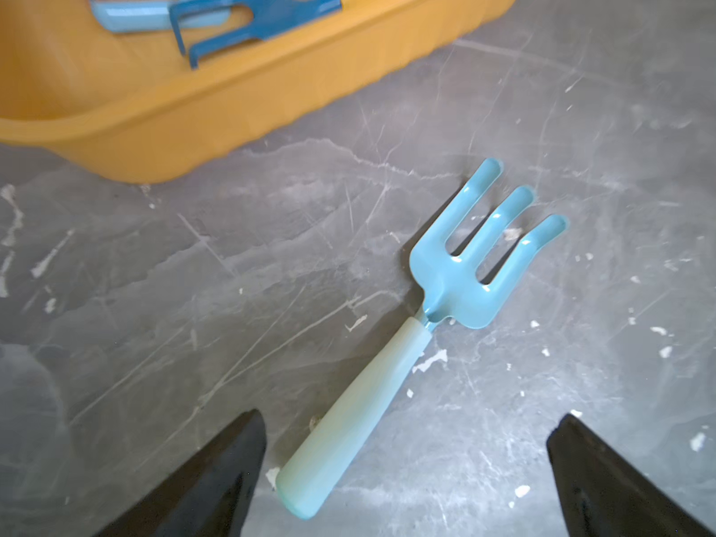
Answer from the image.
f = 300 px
the storage box near (202,120) depth along approach from the fingertips - 101 millimetres
the hand rake near (434,317) depth along approach from the fingertips - 87 millimetres
L/R offset from the gripper to the storage box near (202,120) - Left by 100 millimetres
the storage box near (202,120) vertical displacement from end effector boresight, wrist camera - Up by 79 millimetres
